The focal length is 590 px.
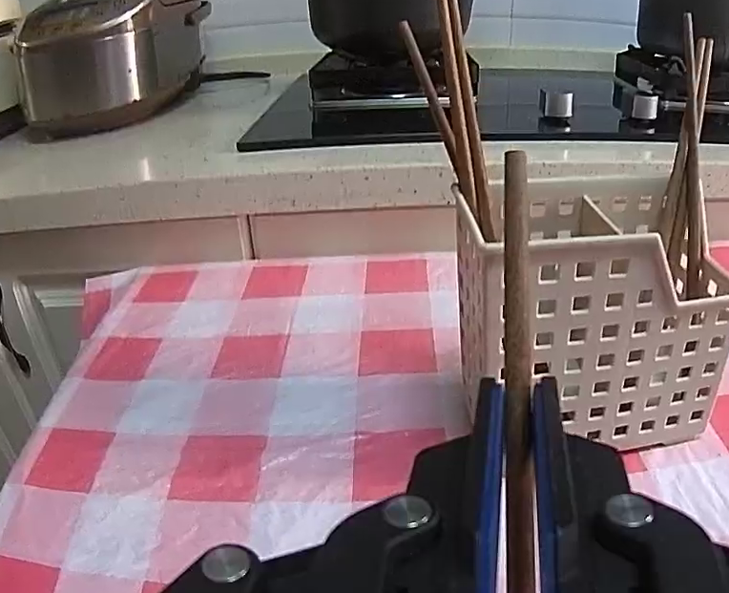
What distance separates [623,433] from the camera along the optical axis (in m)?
0.306

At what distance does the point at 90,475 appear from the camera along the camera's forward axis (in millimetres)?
343

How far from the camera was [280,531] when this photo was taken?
301 millimetres

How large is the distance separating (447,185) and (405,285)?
0.321 feet

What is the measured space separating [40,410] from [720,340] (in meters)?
0.797

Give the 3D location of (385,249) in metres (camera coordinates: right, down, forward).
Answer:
(0.020, -0.045, 0.572)

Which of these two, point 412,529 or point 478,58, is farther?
point 478,58

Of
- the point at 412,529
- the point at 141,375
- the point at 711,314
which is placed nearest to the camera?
the point at 412,529

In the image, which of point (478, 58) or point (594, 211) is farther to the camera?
point (478, 58)

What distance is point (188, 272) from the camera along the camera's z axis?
1.899 feet

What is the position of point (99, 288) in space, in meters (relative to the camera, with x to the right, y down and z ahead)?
(-0.283, -0.003, 0.580)

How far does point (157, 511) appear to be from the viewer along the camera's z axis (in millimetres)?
317

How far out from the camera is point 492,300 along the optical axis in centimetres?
25.4

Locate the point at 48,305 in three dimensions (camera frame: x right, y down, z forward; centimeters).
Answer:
(-38.7, 1.7, 63.8)

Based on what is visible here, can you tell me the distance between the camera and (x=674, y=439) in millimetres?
311

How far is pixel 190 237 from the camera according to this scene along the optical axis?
1.884 ft

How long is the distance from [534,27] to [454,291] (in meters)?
0.726

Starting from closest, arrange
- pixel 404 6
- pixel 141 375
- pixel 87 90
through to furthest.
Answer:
pixel 141 375
pixel 404 6
pixel 87 90

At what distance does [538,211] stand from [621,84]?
63.8 cm

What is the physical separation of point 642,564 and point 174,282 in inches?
21.51

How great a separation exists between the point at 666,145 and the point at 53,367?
0.777m

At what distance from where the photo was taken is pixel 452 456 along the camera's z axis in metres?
0.097

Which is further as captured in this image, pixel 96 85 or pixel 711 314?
pixel 96 85
